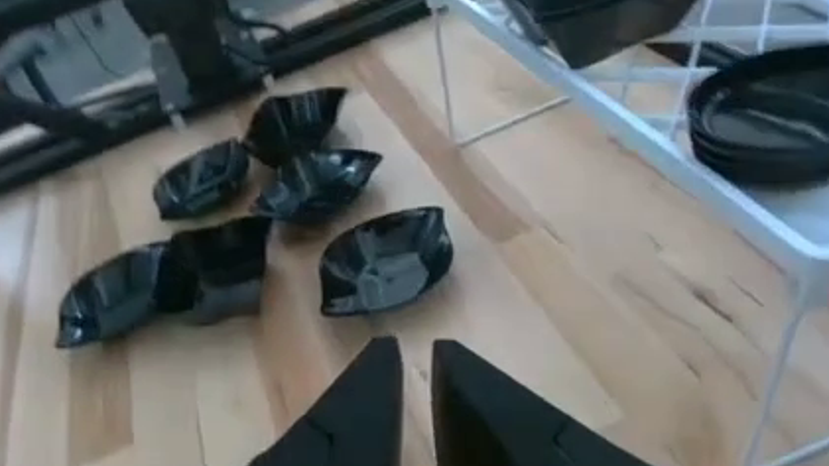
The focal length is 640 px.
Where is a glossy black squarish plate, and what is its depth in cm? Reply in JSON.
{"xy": [386, 260], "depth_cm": 42.3}
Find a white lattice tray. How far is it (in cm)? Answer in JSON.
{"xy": [802, 225], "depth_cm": 19.4}
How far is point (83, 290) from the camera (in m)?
0.473
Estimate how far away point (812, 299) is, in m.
0.189
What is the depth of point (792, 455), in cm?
28.7
